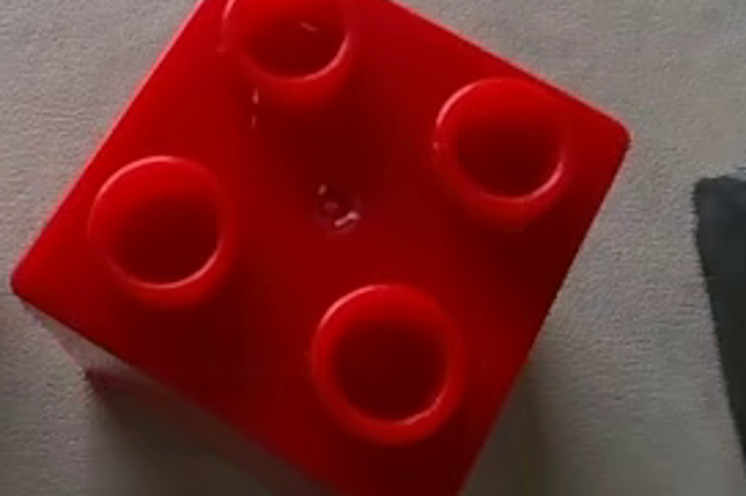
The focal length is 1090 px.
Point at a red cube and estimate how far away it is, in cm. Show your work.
Position in the image: (319, 239)
Endpoints: (116, 126), (531, 346)
Size in the image = sqrt((531 - 116)**2 + (346 - 126)**2) = 470 px
Real size ~ 3.5 cm
Distance = focal length * real size / size in the image = 1090 * 3.5 / 470 = 8.1 cm
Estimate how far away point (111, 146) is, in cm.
8.4
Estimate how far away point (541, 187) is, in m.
0.082
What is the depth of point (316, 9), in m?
0.086
